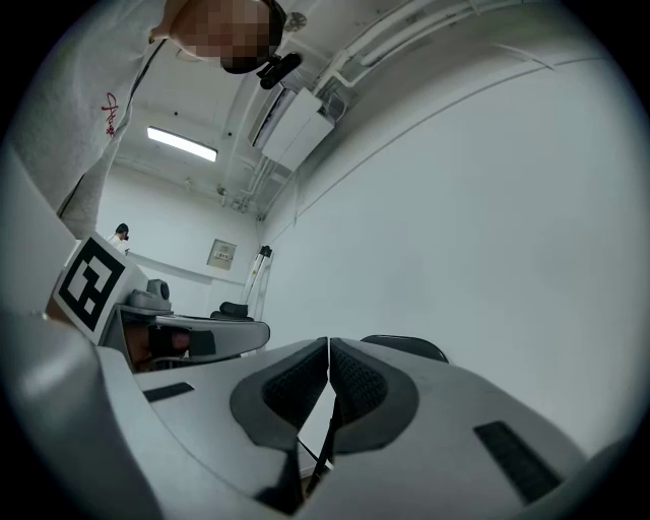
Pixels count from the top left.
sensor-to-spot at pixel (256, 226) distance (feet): 10
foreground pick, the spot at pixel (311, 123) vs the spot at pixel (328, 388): spot at pixel (328, 388)
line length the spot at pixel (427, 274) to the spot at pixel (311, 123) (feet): 6
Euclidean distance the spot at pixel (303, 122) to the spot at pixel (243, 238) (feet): 8
